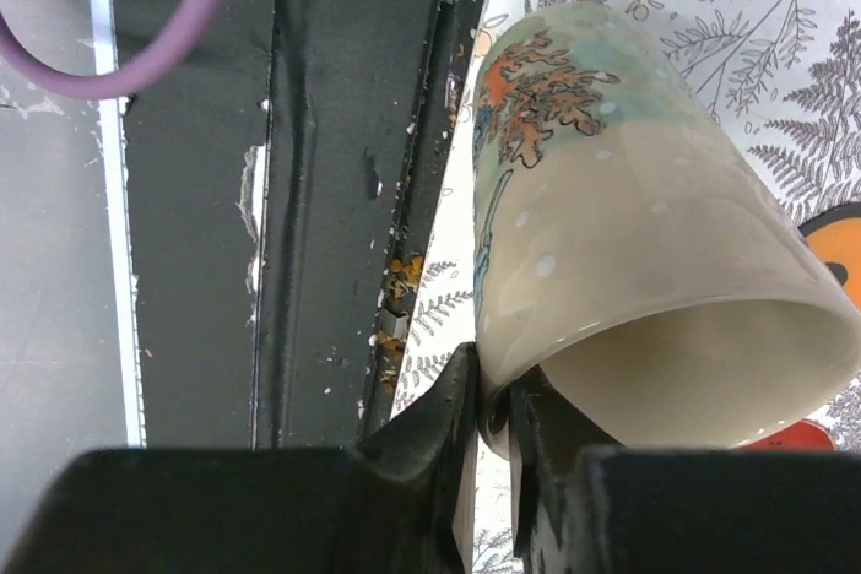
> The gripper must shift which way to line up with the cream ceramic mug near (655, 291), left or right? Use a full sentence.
To reach the cream ceramic mug near (655, 291), the hand has to go right.
